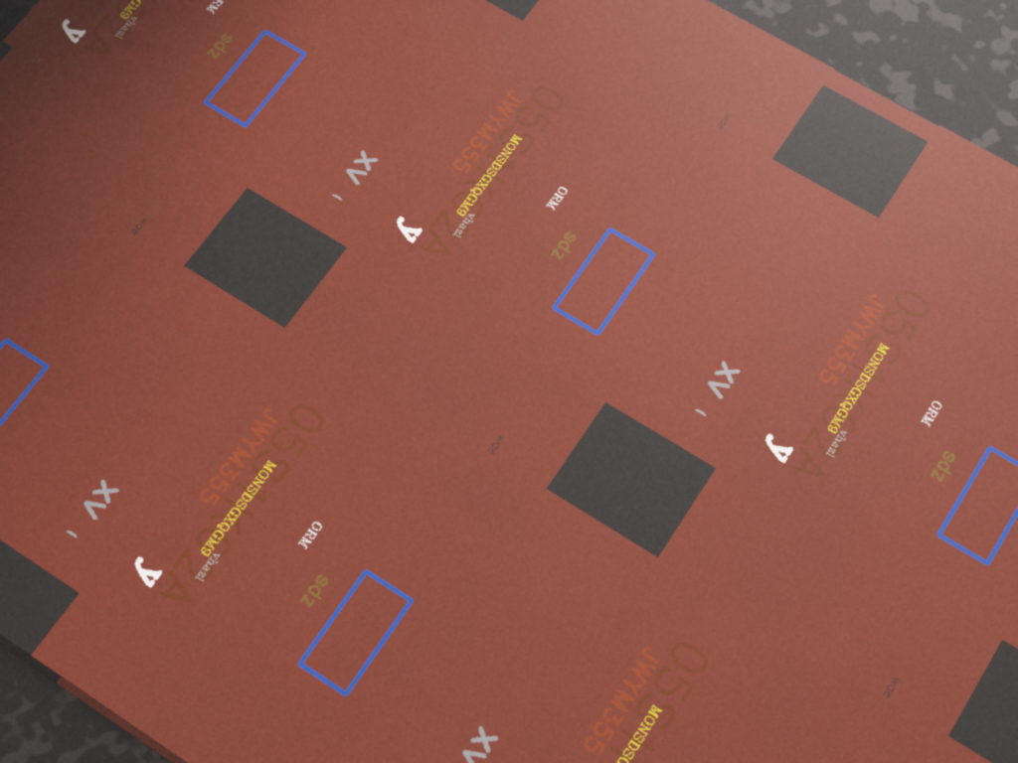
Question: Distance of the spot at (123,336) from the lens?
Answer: Depth: 31.7 cm.

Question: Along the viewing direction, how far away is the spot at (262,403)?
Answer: Looks like 31.2 cm.

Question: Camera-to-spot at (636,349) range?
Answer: 31.6 cm.

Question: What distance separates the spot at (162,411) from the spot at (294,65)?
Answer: approx 7.2 cm

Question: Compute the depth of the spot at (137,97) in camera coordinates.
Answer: About 33.5 cm.

